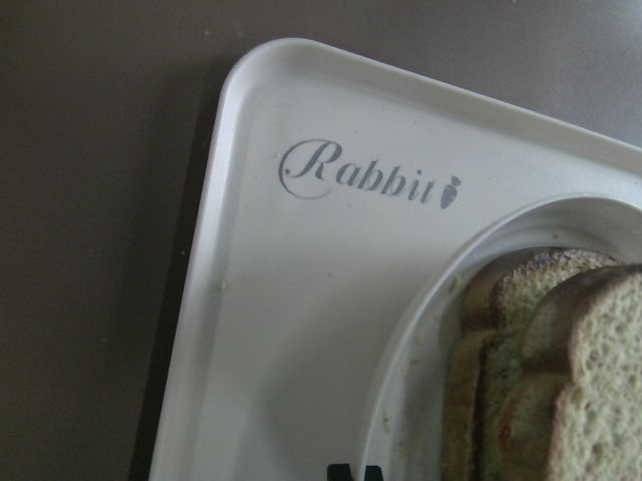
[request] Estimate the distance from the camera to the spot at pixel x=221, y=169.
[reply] The spot at pixel x=221, y=169 appears at a camera distance of 186 mm.
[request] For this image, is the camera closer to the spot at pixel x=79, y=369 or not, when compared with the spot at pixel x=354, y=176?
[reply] yes
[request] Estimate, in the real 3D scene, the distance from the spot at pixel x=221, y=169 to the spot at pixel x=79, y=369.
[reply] Between the spot at pixel x=221, y=169 and the spot at pixel x=79, y=369, the distance is 90 mm.
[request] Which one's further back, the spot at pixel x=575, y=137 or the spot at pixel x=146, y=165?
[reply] Between the spot at pixel x=575, y=137 and the spot at pixel x=146, y=165, the more distant from the lens is the spot at pixel x=575, y=137.
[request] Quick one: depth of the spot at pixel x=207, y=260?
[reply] The distance between the lens and the spot at pixel x=207, y=260 is 181 mm.
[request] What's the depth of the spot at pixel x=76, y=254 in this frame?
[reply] The spot at pixel x=76, y=254 lies at roughly 169 mm from the camera.
